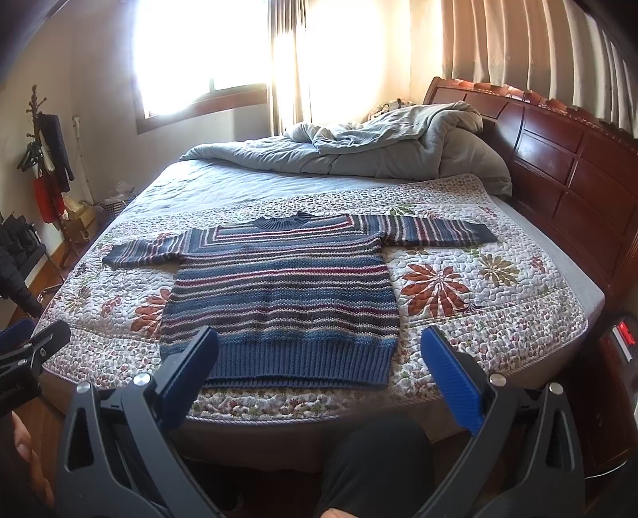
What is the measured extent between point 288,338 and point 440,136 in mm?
1027

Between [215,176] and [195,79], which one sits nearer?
[215,176]

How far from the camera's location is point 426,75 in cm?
147.9

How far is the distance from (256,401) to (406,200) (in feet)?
2.570

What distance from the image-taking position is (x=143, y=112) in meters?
1.570

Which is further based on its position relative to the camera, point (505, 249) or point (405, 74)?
point (405, 74)

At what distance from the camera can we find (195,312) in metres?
0.460

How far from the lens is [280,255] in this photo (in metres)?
0.600

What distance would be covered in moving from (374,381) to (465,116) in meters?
1.248

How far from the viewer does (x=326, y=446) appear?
1.092 feet

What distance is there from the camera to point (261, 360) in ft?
1.268

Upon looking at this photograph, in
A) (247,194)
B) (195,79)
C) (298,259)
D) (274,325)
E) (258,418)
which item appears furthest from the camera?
(195,79)

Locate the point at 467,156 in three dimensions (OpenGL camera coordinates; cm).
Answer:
(65.0, 46.3, -86.4)

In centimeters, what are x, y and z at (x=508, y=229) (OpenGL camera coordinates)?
(66.4, 11.2, -67.1)

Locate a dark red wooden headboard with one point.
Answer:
[566,167]

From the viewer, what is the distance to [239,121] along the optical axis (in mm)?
1871

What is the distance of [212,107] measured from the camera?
1753 mm

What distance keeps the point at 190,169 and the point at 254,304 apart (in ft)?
4.352
